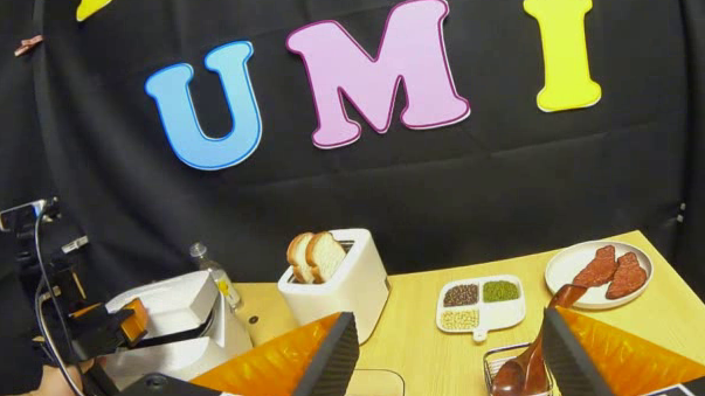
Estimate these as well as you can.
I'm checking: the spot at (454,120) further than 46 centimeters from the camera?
Yes
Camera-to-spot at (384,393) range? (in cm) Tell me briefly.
44.1 centimeters from the camera.
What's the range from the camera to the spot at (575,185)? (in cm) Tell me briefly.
About 76.7 centimeters.
